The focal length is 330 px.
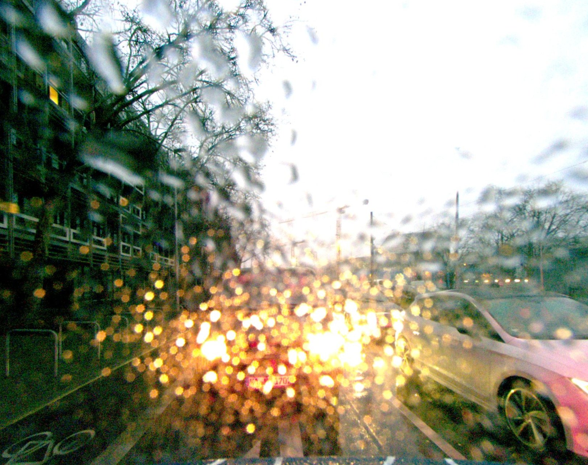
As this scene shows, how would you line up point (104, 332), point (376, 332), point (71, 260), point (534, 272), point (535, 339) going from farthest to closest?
point (534, 272)
point (71, 260)
point (104, 332)
point (376, 332)
point (535, 339)

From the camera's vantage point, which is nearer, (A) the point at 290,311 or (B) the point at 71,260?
(A) the point at 290,311

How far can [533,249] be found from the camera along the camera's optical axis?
6573cm

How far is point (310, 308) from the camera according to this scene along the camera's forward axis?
5.43m

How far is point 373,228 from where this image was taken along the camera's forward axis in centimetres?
3902

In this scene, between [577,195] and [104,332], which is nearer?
[104,332]

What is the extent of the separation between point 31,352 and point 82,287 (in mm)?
17869

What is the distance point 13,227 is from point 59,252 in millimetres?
5646

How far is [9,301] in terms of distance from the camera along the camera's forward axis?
71.7 feet

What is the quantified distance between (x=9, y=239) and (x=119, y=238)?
12601mm

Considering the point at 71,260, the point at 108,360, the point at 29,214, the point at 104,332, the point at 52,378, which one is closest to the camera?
the point at 52,378

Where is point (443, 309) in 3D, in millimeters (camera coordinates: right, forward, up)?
(2167, 4783, -1140)

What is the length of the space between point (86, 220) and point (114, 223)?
14.2 feet

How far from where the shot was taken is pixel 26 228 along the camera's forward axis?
1850 cm

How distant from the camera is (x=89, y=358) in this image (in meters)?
7.44

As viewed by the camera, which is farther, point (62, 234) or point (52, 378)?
point (62, 234)

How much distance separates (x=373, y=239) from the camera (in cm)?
3833

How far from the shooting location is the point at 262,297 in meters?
5.43

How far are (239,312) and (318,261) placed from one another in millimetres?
63441

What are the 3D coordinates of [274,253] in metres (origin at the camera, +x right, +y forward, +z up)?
(-3.90, 63.41, -4.43)

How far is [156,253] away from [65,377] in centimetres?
3325

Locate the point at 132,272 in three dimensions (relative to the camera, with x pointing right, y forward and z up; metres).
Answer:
(-15.25, 30.27, -3.85)

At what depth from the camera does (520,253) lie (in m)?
67.9
